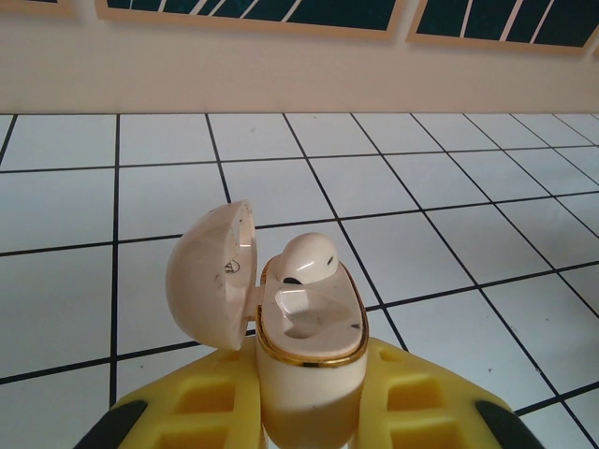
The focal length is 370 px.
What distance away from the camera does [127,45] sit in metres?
0.380

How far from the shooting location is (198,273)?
0.205 ft

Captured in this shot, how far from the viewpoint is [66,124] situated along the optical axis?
0.394m

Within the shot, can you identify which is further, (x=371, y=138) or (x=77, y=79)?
(x=371, y=138)

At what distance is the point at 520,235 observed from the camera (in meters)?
0.395

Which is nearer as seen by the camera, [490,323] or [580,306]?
[490,323]

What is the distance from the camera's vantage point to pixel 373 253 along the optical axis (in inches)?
13.40

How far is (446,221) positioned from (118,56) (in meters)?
0.386

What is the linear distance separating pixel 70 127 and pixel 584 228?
1.925ft

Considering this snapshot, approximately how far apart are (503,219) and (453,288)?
13.8 centimetres

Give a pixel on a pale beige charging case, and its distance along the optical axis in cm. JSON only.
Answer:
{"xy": [303, 388], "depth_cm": 6.4}

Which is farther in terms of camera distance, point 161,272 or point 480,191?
point 480,191

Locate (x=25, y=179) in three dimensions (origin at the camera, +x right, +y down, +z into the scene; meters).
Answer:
(-0.246, -0.043, 0.331)

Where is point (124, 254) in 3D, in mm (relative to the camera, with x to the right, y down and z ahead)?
(-138, 22, 293)

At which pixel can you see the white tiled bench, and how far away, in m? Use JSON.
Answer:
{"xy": [449, 234], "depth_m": 0.376}

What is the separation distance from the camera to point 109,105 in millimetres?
418

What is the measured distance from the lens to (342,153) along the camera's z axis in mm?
444

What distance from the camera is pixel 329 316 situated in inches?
3.07

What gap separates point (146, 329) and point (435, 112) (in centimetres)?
51.1
